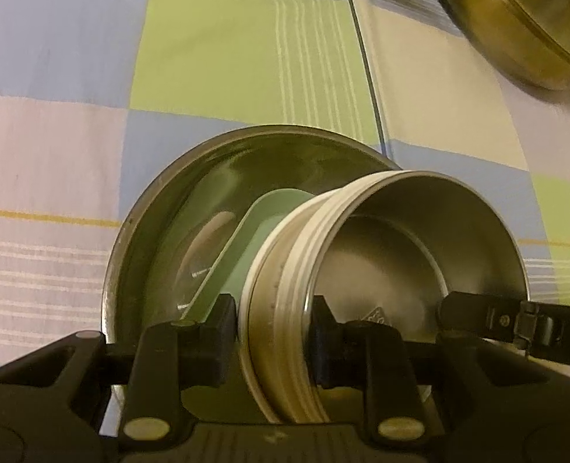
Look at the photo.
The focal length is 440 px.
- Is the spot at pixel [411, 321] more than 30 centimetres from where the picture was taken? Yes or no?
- no
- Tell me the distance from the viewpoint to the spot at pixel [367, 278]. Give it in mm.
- 194 millimetres from the camera.
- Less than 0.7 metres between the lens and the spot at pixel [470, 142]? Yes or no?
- yes
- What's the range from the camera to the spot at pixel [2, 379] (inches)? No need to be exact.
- I'd say 3 inches.
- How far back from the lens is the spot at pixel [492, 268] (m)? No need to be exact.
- I'd say 0.18 metres.
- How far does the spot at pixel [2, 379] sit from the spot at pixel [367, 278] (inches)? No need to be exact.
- I get 6 inches.
